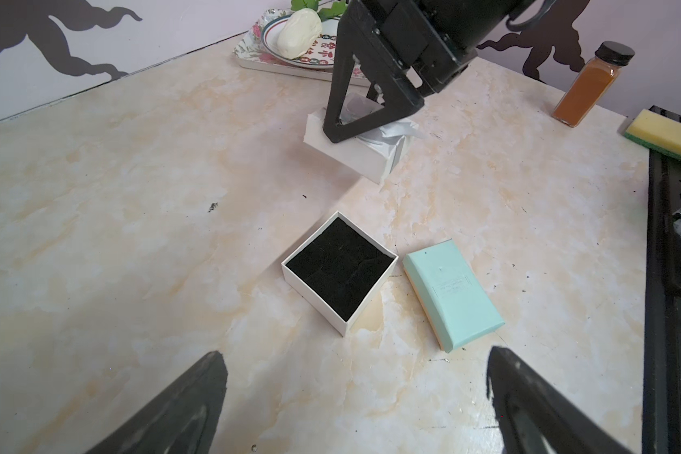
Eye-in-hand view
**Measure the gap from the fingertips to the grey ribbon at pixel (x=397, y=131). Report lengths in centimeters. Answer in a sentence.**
The grey ribbon at pixel (x=397, y=131) is located 15.9 cm from the end effector's fingertips.

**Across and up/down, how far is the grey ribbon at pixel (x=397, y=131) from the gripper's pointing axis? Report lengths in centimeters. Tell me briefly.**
Shift 3.3 cm to the right and 4.5 cm up.

